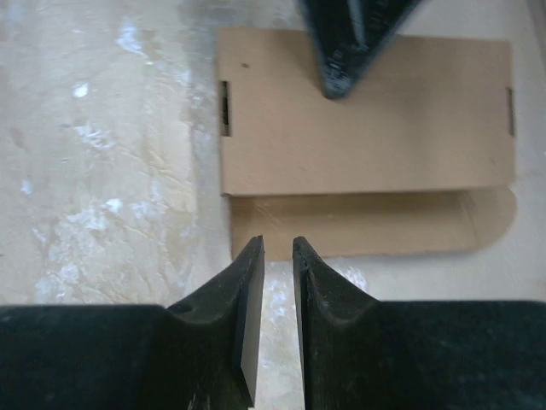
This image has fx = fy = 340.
> Please report the distance between the lens and the spot at pixel (288, 346). [cm] Reply in plain English.
The spot at pixel (288, 346) sits 23.7 cm from the camera.
> Please report the distance between the lens and the spot at pixel (224, 154). [cm] Reply in plain English.
The spot at pixel (224, 154) sits 17.8 cm from the camera.
> Please report the distance between the lens and the spot at pixel (29, 394). [cm] Reply in plain English.
The spot at pixel (29, 394) sits 2.9 cm from the camera.
> Please report the distance between the lens and the spot at pixel (93, 163). [cm] Reply in plain English.
The spot at pixel (93, 163) sits 21.7 cm from the camera.
> Please report the distance between the lens and the spot at pixel (72, 346). [cm] Reply in plain English.
The spot at pixel (72, 346) sits 3.2 cm from the camera.
